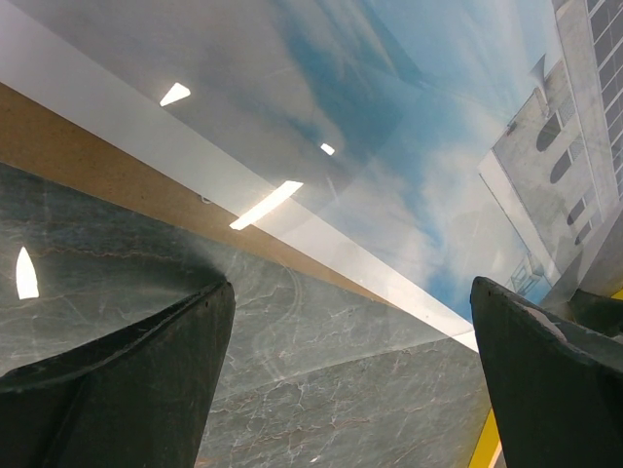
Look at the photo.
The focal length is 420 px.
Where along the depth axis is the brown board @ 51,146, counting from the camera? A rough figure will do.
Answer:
Roughly 105 millimeters
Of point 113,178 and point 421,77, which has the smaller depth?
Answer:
Point 113,178
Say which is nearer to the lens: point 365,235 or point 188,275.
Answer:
Point 188,275
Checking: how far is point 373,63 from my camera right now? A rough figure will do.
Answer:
Roughly 136 millimeters
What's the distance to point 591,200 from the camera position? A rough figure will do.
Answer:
Roughly 278 millimeters
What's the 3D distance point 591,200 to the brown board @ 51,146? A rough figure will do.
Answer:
Roughly 311 millimeters
